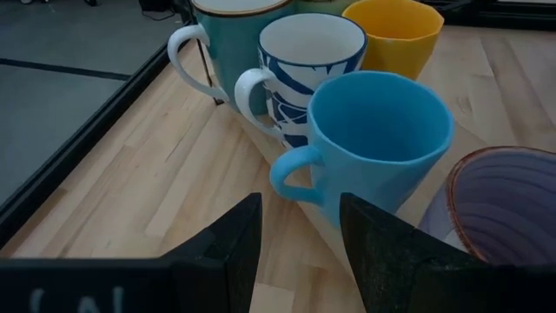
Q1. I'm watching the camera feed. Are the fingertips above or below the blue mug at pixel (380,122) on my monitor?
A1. below

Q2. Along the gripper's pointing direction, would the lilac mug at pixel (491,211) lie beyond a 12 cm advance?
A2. no

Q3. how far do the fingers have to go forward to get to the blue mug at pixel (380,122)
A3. 11.7 cm

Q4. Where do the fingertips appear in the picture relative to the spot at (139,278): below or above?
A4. above

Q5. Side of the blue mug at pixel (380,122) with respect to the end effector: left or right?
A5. right

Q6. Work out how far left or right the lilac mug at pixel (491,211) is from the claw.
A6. right by 11.7 cm

